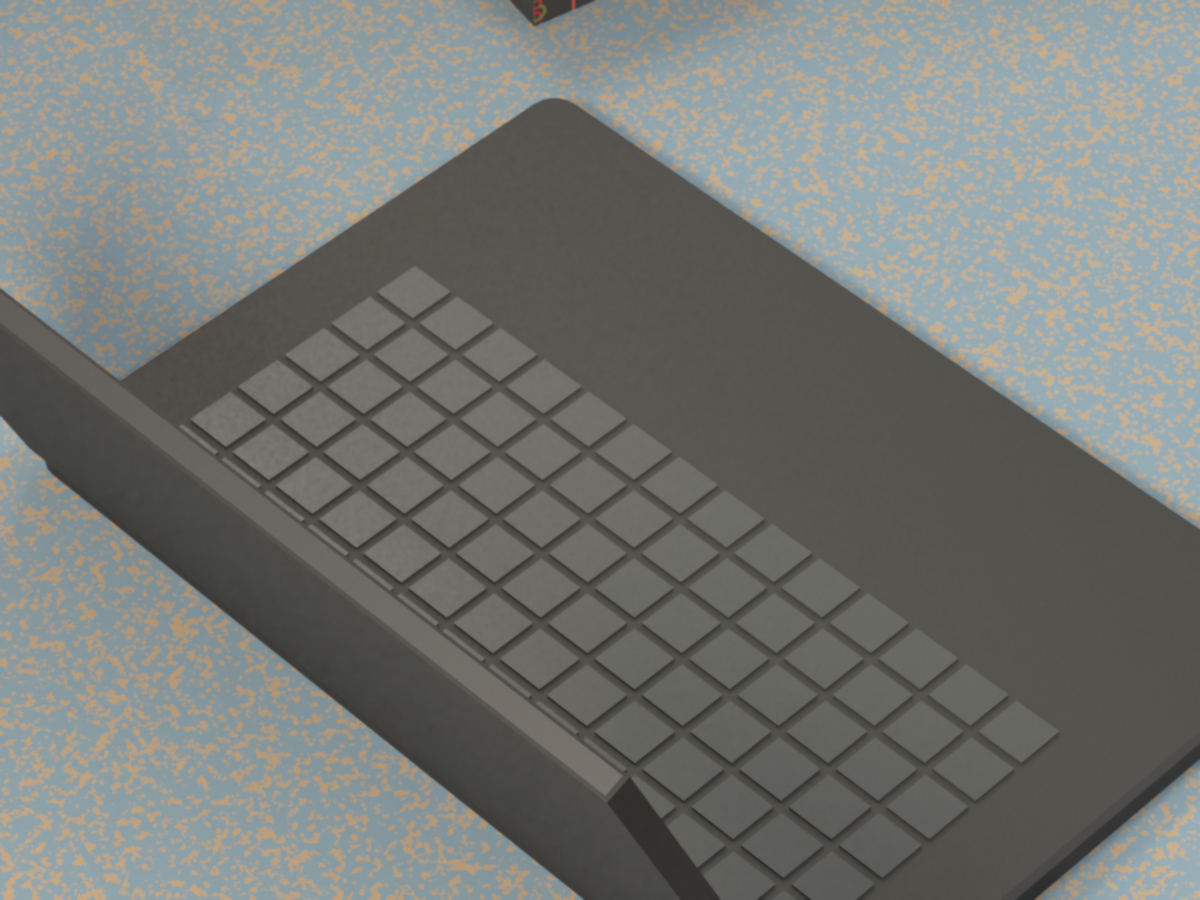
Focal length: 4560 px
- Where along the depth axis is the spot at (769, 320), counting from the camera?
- Estimated at 1.39 m.
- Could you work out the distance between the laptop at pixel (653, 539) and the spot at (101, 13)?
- Around 0.30 m.
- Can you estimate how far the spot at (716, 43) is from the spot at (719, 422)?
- About 0.18 m apart.
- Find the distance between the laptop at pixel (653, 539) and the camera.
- Maybe 1.33 m.
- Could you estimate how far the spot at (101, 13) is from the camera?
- Its depth is about 1.50 m.
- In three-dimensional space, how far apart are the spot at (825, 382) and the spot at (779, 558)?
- The distance is about 0.07 m.
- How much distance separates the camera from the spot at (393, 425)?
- I'd estimate 1.36 m.
